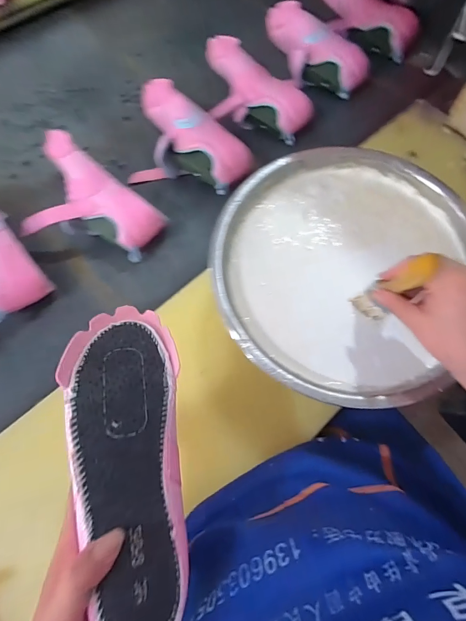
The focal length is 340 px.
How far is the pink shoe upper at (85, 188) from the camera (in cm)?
54.3
